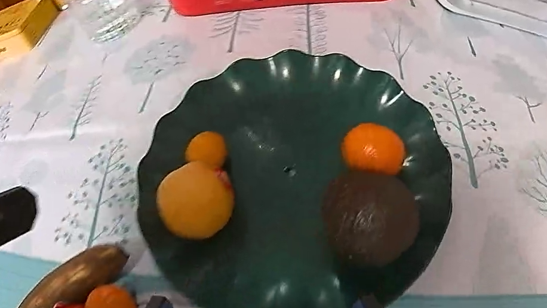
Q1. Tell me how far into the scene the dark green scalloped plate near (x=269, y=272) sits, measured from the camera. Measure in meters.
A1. 0.254 m

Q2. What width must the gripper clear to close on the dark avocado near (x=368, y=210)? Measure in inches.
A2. 2.4 in

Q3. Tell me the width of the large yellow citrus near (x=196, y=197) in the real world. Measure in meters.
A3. 0.053 m

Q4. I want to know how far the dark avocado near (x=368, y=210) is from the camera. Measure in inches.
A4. 8.2 in

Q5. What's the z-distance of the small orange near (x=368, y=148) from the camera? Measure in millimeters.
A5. 242 mm

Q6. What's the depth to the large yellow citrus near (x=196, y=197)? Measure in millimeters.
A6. 237 mm

